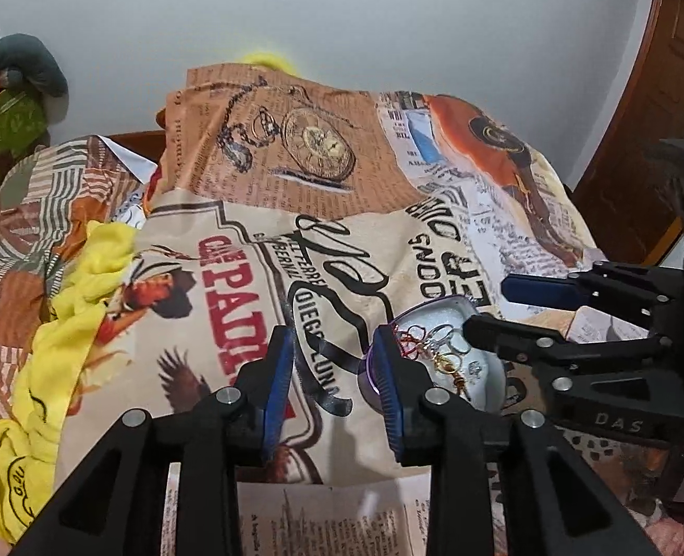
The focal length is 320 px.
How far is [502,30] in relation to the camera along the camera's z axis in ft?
3.257

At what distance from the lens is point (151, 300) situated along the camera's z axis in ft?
0.650

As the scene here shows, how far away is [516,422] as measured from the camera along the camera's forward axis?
0.231ft

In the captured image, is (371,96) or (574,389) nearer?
(574,389)

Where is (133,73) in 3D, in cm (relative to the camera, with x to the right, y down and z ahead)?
(-83.7, -80.1, 87.9)

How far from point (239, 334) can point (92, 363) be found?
0.397ft

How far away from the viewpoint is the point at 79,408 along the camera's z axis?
16.1 cm

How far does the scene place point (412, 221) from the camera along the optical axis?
358 mm

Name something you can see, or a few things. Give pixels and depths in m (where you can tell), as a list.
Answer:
- yellow cloth (73, 310)
- box (430, 305): 0.228 m
- wooden door (673, 101)

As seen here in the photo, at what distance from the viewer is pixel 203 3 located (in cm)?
75.9

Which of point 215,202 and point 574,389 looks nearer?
point 574,389

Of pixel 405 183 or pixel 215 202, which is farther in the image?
pixel 405 183

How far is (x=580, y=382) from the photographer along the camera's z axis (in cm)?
8.9

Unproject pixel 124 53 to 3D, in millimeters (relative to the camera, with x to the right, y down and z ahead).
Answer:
(-857, -862, 800)

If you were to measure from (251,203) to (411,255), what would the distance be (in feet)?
0.692

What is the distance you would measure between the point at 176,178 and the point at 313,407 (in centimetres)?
30.4

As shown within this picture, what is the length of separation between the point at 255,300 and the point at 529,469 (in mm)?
196

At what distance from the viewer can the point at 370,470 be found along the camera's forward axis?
0.569 feet
